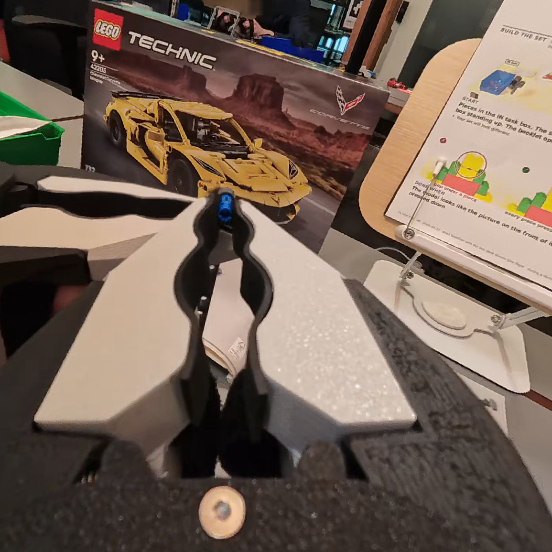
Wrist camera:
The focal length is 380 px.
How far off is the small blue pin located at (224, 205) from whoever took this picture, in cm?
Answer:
13.6 cm
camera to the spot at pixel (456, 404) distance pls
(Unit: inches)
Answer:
2.9 in
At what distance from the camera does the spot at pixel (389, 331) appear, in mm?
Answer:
86 mm
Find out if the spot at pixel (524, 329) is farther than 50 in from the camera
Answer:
No
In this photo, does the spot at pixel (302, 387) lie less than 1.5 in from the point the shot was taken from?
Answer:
No
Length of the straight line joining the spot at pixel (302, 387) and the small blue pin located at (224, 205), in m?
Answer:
0.081 m
